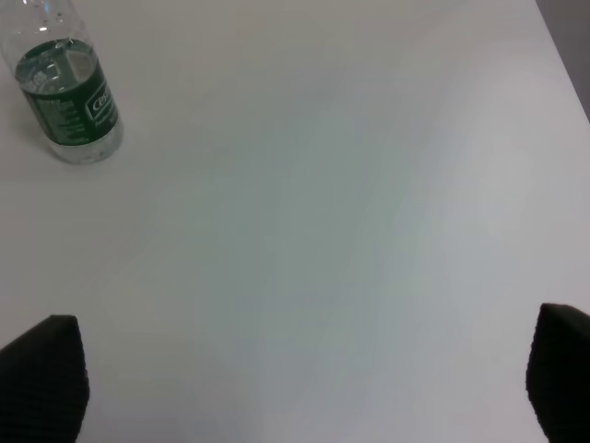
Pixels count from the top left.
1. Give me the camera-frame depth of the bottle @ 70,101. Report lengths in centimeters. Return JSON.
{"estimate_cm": 39}
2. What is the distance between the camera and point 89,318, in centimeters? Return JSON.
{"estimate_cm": 37}
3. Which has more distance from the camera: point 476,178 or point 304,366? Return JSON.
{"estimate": "point 476,178"}
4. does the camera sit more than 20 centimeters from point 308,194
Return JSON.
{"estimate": true}
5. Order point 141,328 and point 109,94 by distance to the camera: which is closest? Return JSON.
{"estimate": "point 141,328"}
